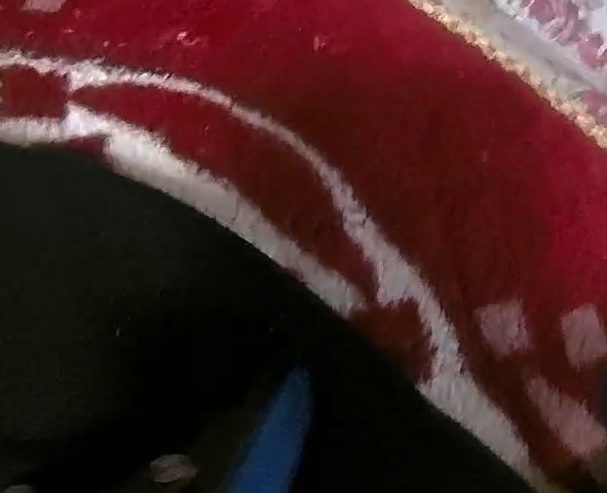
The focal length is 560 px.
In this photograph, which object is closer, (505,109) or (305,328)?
(305,328)

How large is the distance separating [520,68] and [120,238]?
0.499 ft

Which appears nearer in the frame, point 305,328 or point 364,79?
point 305,328

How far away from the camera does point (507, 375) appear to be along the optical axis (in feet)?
0.464

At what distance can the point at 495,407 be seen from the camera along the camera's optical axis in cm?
13.7

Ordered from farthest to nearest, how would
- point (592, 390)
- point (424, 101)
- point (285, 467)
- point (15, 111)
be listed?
point (424, 101), point (592, 390), point (15, 111), point (285, 467)

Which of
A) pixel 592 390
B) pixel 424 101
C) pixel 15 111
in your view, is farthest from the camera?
pixel 424 101

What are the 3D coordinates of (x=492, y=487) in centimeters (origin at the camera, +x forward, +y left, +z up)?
(12.8, -4.5, -6.2)

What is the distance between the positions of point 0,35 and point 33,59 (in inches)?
0.54

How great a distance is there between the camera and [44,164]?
124 millimetres

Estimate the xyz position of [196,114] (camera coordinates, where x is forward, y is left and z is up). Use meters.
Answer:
(0.142, 0.029, 0.033)

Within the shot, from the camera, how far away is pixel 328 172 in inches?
5.78

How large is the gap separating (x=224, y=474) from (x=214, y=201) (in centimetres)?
6.9

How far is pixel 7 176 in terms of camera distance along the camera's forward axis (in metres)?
0.119

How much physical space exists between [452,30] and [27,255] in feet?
0.514

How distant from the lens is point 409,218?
5.90 inches

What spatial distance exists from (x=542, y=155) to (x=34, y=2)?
0.170 meters

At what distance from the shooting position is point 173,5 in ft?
0.503

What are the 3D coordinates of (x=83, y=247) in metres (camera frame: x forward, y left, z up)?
(0.120, 0.050, -0.001)

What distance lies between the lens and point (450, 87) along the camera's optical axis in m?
0.174

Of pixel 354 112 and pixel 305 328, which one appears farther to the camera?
pixel 354 112

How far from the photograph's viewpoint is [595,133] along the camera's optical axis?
19.1cm

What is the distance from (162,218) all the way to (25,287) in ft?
0.120
